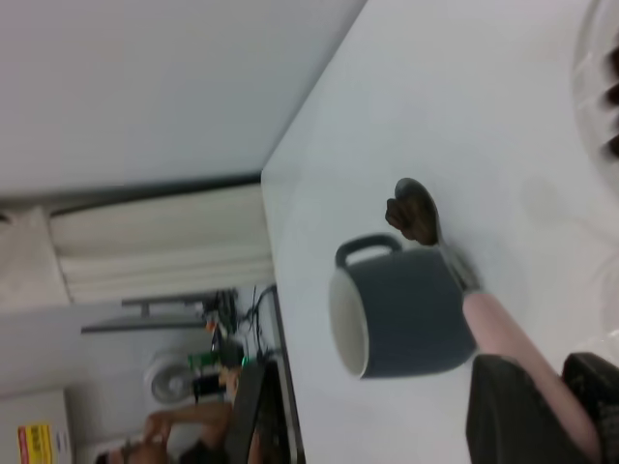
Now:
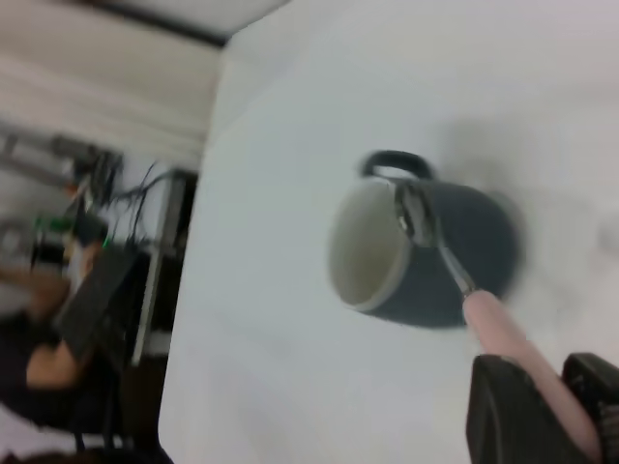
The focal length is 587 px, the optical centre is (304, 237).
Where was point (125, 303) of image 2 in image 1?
[270, 412]
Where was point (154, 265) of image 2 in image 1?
[282, 371]
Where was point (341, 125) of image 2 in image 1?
[346, 218]
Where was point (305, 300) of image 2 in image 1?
hidden
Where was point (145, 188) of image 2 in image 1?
[256, 307]
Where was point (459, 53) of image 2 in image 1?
[393, 142]
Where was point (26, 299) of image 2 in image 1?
[200, 430]
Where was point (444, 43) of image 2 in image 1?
[382, 137]
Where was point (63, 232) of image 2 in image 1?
[214, 363]
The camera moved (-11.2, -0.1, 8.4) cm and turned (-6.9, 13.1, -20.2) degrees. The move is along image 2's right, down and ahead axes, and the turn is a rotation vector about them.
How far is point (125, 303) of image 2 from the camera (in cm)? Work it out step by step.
Match in image 1: (270, 412)
Lens distortion: small
With the camera's turn undone = (270, 412) rotated by (6.9, -13.1, 20.2) degrees = (88, 299)
Disparity in x = 88 − 125 = -37 px
Pixels from centre = 88 − 304 = -216 px
Depth = (focal length × move right − pixels from centre × move ahead) / disparity = (587 × (-11.2) − (-216) × 8.4) / (-37) = (-6574.4 − (-1814.4)) / (-37) = -4760 / (-37) = 128.6 cm
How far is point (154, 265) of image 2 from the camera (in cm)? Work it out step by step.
Match in image 1: (282, 371)
Lens distortion: small
With the camera's turn undone = (282, 371) rotated by (6.9, -13.1, 20.2) degrees = (114, 264)
Disparity in x = 114 − 154 = -40 px
Pixels from centre = 114 − 304 = -190 px
Depth = (focal length × move right − pixels from centre × move ahead) / disparity = (587 × (-11.2) − (-190) × 8.4) / (-40) = (-6574.4 − (-1596)) / (-40) = -4978.4 / (-40) = 124.5 cm
